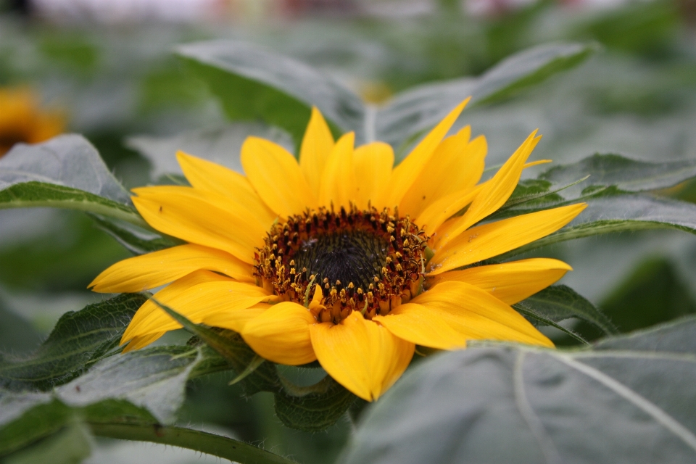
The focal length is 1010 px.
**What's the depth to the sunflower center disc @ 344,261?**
33.4 centimeters

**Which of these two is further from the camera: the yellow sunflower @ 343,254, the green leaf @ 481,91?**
The green leaf

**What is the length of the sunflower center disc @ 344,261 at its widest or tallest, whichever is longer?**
5.4 centimeters

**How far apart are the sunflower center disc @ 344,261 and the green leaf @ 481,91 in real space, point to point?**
10.6 centimeters

